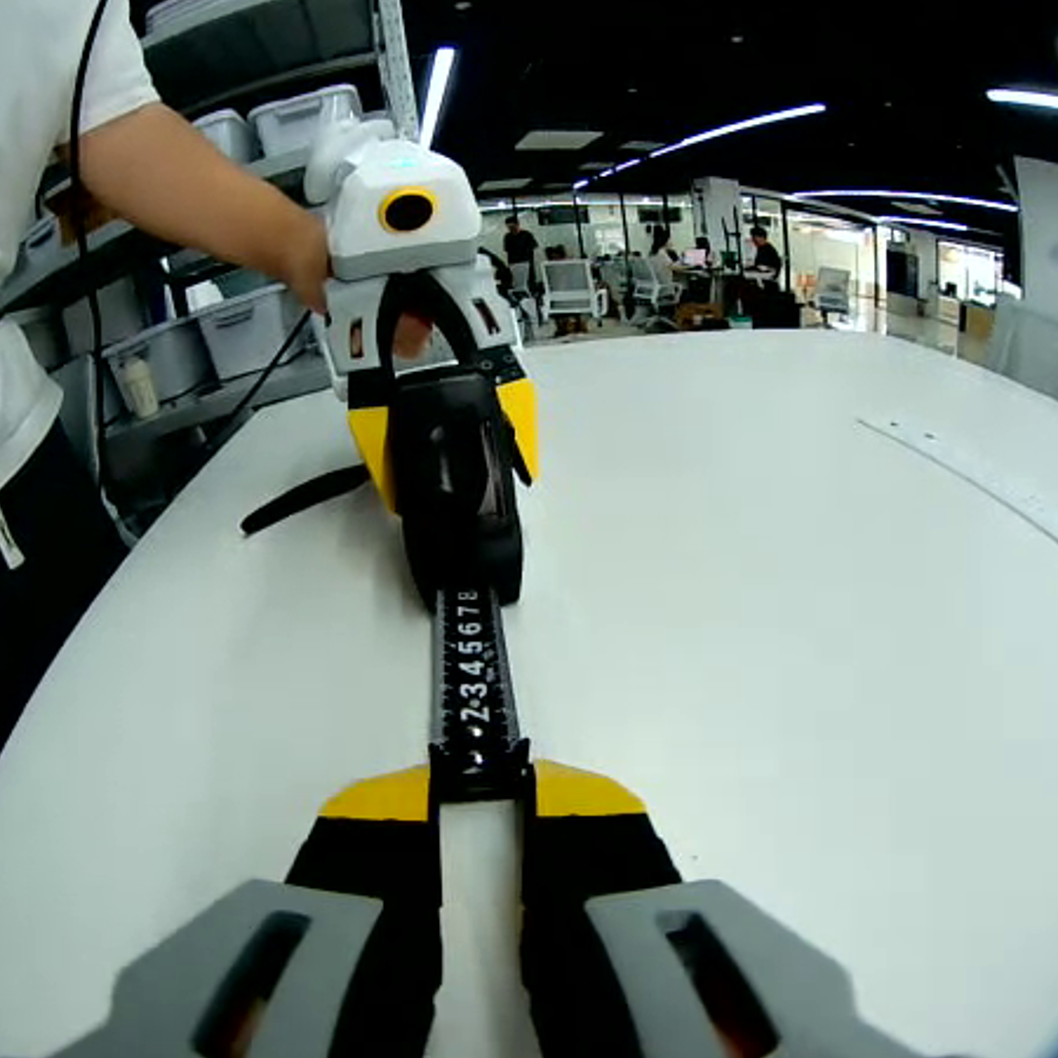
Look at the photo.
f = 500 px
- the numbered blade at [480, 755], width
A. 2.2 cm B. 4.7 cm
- A
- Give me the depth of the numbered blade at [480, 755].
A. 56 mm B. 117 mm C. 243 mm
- B
